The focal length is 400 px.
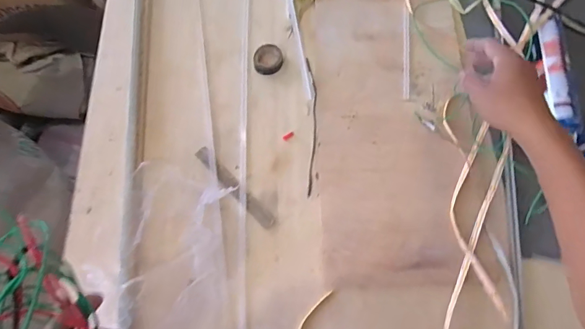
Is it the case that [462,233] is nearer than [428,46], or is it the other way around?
[462,233]

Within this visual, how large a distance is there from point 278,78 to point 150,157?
245 millimetres

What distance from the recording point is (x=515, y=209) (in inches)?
23.06

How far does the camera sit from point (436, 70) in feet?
2.182

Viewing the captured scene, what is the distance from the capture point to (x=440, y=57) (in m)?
0.672

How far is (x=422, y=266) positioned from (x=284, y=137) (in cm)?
29.1

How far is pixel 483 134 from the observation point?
621 mm

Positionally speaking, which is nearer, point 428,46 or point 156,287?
point 156,287

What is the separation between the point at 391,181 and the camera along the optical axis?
1.990 ft

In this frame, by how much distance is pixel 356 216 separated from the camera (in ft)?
1.945

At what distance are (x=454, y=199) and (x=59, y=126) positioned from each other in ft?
3.595

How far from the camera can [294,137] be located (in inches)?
25.48

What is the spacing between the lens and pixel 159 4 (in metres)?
0.734

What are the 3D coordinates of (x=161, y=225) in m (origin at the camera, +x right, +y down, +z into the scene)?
(-0.192, 0.090, 0.595)

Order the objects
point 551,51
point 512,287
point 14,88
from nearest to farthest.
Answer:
point 512,287 < point 551,51 < point 14,88

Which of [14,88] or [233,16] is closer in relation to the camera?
[233,16]

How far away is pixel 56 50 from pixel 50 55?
3.2 centimetres

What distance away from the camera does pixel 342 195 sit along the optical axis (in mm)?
604

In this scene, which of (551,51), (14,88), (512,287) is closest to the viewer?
(512,287)

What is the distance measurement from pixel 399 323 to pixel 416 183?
0.674 feet

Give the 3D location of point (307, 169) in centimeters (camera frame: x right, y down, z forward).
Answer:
(2.4, 0.8, 62.3)

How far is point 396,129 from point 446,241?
0.192 meters

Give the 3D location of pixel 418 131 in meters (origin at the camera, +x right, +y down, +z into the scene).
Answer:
(0.206, -0.053, 0.631)
